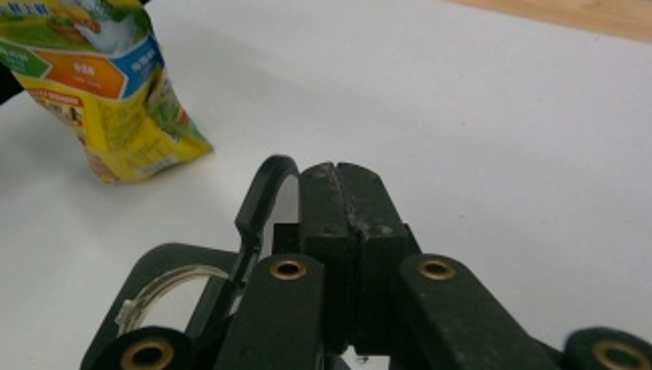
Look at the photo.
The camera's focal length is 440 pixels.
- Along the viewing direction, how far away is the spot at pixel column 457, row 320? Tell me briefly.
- About 6.2 cm from the camera.
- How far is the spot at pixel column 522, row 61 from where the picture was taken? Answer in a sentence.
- The camera is 34.4 cm from the spot at pixel column 522, row 61.
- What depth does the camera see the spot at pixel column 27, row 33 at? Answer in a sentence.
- The depth is 24.9 cm.
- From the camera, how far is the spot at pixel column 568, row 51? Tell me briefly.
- 34.1 cm or so.
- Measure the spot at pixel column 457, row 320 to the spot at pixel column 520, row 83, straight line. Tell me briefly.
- approx 31.1 cm
